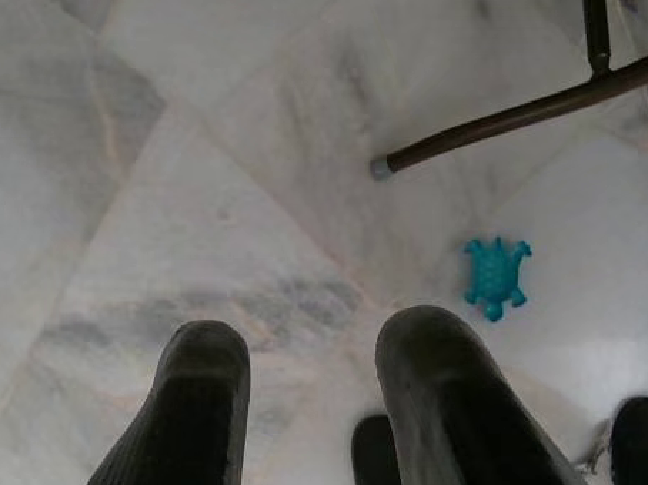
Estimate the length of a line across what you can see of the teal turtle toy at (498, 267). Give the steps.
True size: about 8.7 cm
Edges: (498, 237), (498, 318)
Size in the image = 318 - 237 = 81 px
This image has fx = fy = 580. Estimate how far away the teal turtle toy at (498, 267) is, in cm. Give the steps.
Distance = focal length * true size / size in the image = 580 * 8.7 / 81 = 62.3 cm
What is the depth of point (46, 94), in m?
0.688
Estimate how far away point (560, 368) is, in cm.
61.3
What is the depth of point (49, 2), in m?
0.694
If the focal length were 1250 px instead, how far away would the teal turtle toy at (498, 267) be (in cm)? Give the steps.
Distance = focal length * true size / size in the image = 1250 * 8.7 / 81 = 134.3 cm
